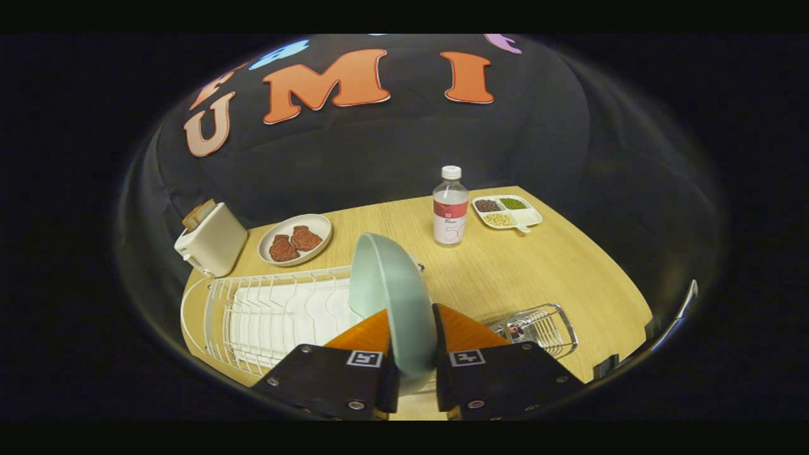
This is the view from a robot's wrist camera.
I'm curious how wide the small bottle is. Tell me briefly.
Around 5.7cm, I'd say.
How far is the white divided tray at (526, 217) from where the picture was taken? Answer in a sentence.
I'd say 43.3cm.
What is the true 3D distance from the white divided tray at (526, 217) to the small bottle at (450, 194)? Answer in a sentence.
It's about 24.2cm.
